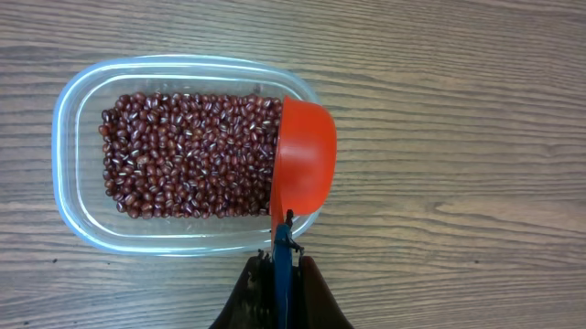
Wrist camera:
Seen from my wrist camera, is the scoop above or below my line, and how far, in centimeters? Reply in plain English. Go 1.9 cm up.
To get my fingers lined up with the scoop, which way and how far do I move sideways, in centimeters? Reply in plain English. Estimate: 0.7 cm to the right.
need to line the fingers up with the bowl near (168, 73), which way, left or right? Reply in plain English. Left for the bowl.
How much do I need to move up or down, in my own frame, to center the gripper on the bowl, in centimeters? Reply in plain English. Approximately 4.6 cm up.
